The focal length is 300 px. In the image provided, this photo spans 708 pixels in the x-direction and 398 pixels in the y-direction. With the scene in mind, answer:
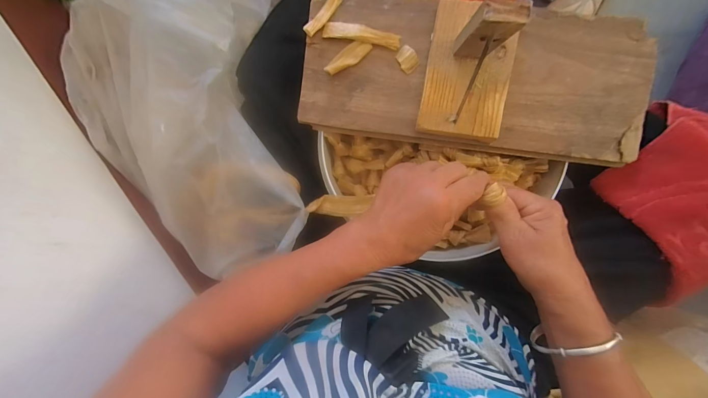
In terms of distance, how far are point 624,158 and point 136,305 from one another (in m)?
0.626

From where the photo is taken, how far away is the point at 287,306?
0.888ft

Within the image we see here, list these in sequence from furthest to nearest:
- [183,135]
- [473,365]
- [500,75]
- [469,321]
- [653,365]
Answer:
[653,365]
[183,135]
[500,75]
[469,321]
[473,365]

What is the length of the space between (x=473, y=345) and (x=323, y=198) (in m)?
0.230

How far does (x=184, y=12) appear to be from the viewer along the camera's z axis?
0.360m

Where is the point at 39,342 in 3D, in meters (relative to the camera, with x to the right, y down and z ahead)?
(-0.315, 0.144, 0.299)

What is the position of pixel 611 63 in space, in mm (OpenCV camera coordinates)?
(284, -150, 329)

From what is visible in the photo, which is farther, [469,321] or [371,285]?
[371,285]

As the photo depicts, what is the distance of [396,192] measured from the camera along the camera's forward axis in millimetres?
272

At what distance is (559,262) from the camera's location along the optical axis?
0.250 meters

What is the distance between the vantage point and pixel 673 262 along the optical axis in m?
0.307

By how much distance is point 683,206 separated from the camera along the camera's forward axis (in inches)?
12.40

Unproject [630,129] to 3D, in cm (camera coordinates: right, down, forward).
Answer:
(30.6, -7.7, 32.9)

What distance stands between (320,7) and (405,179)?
9.33 inches

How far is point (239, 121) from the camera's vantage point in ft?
1.264

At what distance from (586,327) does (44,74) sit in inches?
33.72

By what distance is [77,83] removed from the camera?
1.580 feet

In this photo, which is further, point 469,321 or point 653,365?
point 653,365

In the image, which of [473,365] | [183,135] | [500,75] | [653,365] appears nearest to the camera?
[473,365]

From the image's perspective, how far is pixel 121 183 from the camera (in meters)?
0.512

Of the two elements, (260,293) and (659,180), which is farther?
(659,180)

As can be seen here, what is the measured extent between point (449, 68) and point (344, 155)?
0.164m

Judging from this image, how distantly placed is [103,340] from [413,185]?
0.402m
